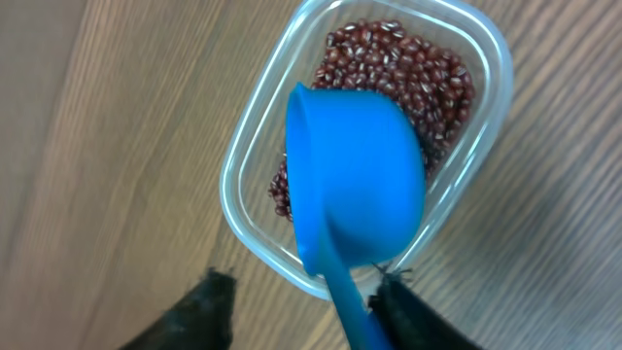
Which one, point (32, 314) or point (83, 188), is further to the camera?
point (32, 314)

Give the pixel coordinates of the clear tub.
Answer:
(251, 146)

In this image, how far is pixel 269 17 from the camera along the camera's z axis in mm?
254

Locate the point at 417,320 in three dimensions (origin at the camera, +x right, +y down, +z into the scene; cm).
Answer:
(2.4, 3.2, 6.8)

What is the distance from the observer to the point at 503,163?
19.8cm

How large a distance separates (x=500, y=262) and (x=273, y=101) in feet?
0.57

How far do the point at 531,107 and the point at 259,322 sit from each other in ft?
0.84

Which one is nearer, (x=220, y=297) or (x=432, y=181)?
(x=220, y=297)

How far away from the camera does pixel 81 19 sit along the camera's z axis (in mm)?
334

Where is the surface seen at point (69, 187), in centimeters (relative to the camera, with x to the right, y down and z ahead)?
(-27.1, 1.6, 35.4)

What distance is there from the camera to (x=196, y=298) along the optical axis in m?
0.07

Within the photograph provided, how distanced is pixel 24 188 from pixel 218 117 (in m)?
0.30

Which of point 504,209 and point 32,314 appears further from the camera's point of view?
point 32,314

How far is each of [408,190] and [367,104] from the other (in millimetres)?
44

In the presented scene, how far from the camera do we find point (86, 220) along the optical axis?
0.35m

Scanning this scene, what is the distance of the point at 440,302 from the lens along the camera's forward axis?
214 mm

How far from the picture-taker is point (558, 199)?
18.8cm

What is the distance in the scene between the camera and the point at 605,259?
0.593 ft
